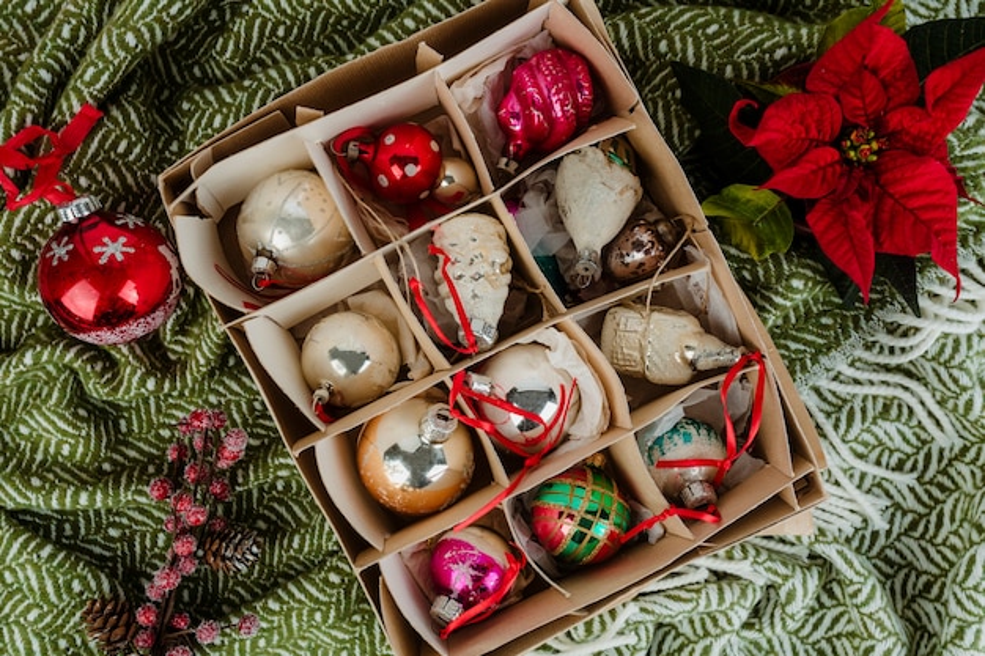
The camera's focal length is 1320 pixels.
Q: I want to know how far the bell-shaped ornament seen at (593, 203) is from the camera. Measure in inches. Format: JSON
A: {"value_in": 26.2}
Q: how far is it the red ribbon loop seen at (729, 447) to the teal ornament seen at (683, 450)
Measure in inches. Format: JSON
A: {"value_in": 1.0}
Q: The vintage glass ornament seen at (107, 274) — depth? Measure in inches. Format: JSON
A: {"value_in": 26.3}
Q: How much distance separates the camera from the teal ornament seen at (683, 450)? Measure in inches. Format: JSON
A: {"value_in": 26.6}
